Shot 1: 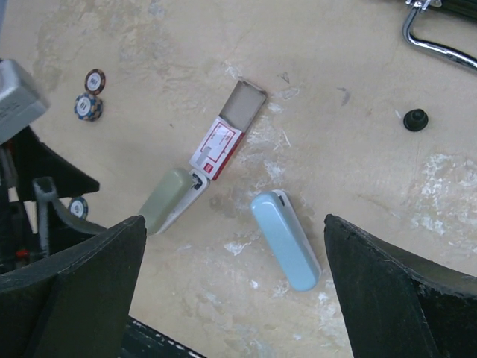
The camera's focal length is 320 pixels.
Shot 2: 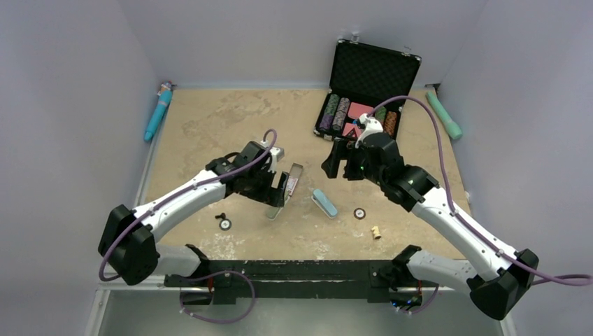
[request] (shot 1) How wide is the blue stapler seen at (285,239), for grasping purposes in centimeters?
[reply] 3.7 centimeters.
